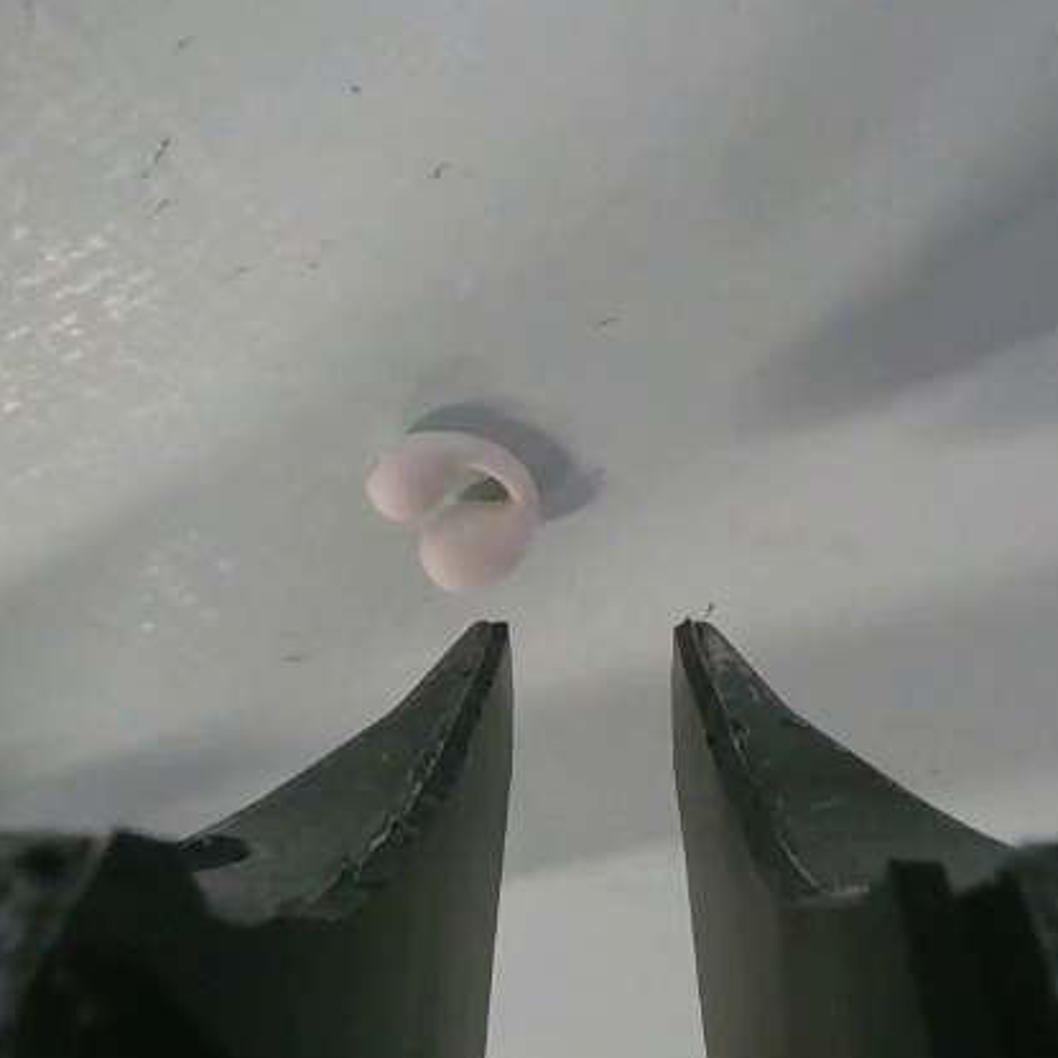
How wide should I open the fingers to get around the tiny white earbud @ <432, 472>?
Approx. 2.8 centimetres
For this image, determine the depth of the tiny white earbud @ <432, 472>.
Approx. 17.4 centimetres
